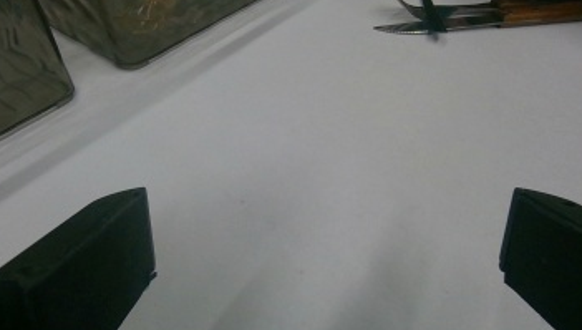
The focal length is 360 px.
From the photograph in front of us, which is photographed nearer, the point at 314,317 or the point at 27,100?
the point at 314,317

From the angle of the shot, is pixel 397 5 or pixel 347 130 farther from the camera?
pixel 397 5

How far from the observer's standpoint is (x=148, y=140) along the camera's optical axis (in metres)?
0.173

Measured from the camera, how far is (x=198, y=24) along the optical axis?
230 millimetres

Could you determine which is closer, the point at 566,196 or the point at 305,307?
the point at 305,307

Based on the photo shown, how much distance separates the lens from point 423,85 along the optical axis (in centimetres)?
22.8

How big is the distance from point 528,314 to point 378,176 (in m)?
0.081

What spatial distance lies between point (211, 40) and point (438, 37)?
0.166 metres

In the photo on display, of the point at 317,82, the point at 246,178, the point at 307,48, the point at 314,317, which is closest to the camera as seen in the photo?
the point at 314,317

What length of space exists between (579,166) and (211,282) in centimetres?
20.0

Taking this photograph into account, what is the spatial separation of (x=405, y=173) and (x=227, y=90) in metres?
0.106

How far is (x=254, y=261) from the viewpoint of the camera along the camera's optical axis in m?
0.138

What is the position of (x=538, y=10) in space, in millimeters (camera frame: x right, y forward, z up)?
(199, 290, 124)

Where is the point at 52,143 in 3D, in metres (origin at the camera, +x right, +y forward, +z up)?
(-0.110, 0.166, 0.010)

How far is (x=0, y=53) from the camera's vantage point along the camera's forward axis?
0.483 feet

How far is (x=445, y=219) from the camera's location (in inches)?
6.31

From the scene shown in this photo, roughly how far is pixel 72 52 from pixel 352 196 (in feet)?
0.592

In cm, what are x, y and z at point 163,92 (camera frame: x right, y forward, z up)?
(-6.9, 19.7, 4.0)

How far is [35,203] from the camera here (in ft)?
0.475

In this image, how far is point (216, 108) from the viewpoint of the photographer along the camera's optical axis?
193mm

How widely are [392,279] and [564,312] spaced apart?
0.238 feet

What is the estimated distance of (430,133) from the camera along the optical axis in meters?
0.198

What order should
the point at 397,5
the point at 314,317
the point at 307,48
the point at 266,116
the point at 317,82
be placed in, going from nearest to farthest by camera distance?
the point at 314,317
the point at 266,116
the point at 317,82
the point at 307,48
the point at 397,5
